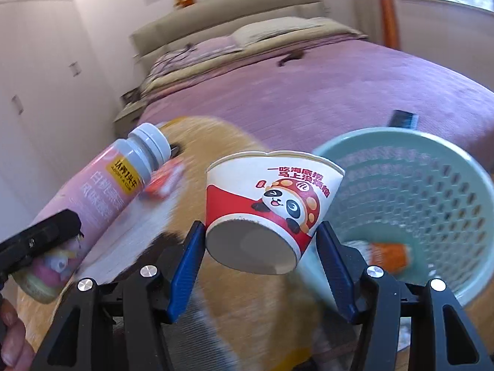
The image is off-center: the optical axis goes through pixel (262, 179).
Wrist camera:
**Suppose the camera sits at the origin with axes x right, y down, z forward. Where, in metres, is the phone?**
(0.418, -0.162, 0.593)

**Give me the signed offset of the red-and-white cup from the camera along each of the axes x right, y down, z forward, in metres.**
(0.002, 0.014, 0.106)

